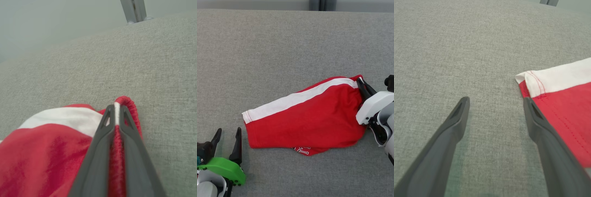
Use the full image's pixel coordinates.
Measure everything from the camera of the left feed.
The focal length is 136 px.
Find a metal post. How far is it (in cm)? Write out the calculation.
Pixel: (134, 11)
Edges: (124, 12), (145, 8)
Size in pixels = sqrt((145 - 124)^2 + (12 - 8)^2) = 21 px
Real size ≈ 7.5 cm
Depth = focal length * real size / size in pixels = 136 * 7.5 / 21 = 48.6 cm
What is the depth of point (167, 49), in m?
0.158
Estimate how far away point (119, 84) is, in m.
0.151
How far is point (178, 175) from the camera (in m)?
0.087
